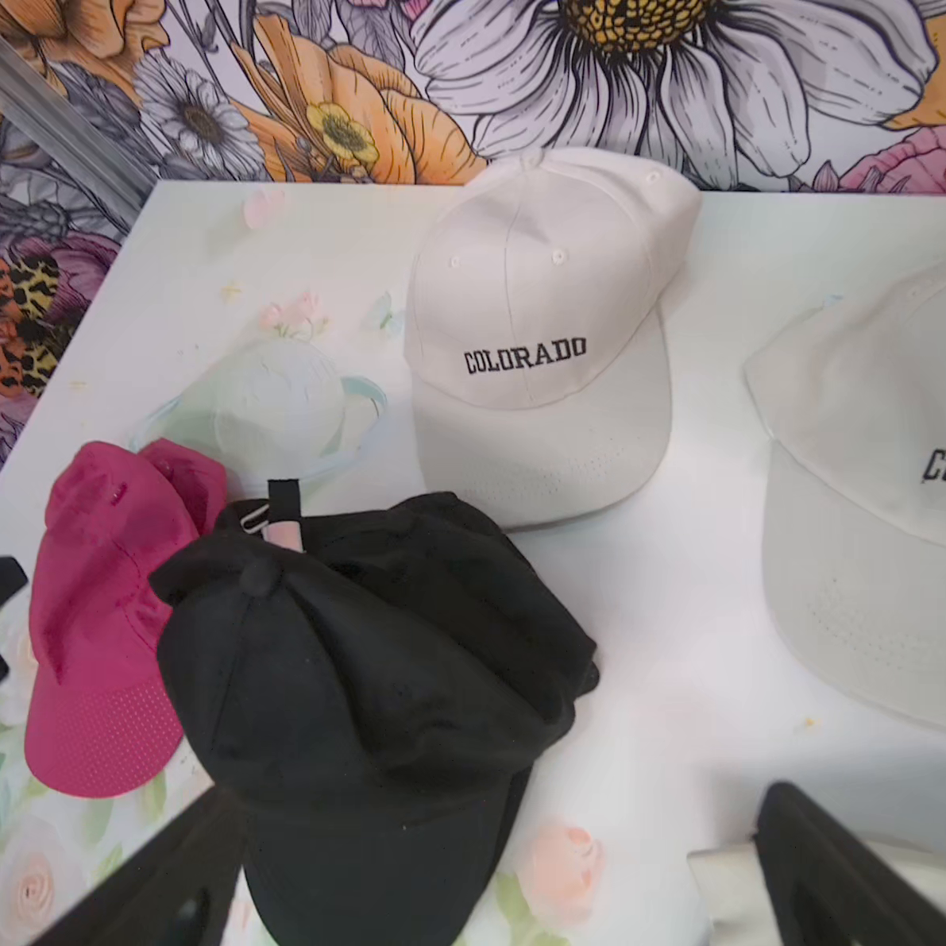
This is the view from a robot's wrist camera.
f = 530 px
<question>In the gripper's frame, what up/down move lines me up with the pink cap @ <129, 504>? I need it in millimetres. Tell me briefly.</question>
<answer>Shift 81 millimetres down.</answer>
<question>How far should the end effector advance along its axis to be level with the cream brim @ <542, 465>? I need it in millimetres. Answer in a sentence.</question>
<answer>For the fingertips to be even with the cream brim @ <542, 465>, the arm must advance 262 millimetres.</answer>
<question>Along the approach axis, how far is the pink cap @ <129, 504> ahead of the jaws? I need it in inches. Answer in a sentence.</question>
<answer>The axial distance from the jaws to the pink cap @ <129, 504> is 10 inches.</answer>
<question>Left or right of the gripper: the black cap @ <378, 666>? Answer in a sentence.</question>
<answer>Horizontally, the black cap @ <378, 666> is offset from the gripper to the left.</answer>
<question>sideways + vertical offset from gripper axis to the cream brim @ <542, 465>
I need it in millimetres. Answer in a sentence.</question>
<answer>It's 26 millimetres right and 52 millimetres down in the gripper's frame.</answer>
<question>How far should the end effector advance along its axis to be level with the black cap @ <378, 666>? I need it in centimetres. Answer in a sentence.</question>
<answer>Projected onto the approach axis, the distance from the fingertips to the black cap @ <378, 666> comes to 10 centimetres.</answer>
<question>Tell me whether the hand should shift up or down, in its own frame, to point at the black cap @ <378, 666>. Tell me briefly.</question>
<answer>Move the gripper down.</answer>
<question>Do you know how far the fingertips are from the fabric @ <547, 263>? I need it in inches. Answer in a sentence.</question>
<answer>The distance from the fingertips to the fabric @ <547, 263> is 10 inches.</answer>
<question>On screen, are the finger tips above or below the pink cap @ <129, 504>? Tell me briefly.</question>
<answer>In the camera image, the finger tips are below the pink cap @ <129, 504>.</answer>
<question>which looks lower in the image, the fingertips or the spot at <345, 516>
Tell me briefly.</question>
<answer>The fingertips are lower in the image.</answer>
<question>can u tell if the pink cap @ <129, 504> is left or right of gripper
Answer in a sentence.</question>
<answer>Relative to the end effector, the pink cap @ <129, 504> falls on the left.</answer>
